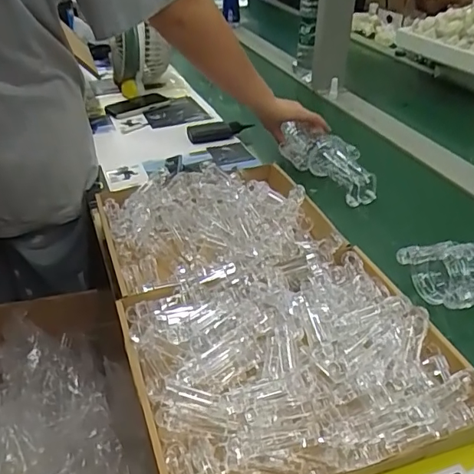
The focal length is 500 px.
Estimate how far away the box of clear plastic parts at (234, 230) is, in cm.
71.4
